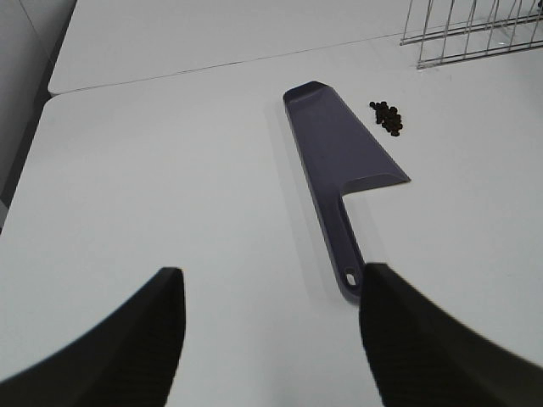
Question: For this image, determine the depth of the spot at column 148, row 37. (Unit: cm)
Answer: 75.9

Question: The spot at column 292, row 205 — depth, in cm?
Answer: 47.5

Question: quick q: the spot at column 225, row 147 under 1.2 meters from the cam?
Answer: Yep

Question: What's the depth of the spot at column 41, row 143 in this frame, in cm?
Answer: 58.5

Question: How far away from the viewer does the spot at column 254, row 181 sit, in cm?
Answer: 50.5

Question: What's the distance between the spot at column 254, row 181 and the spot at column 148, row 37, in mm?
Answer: 417

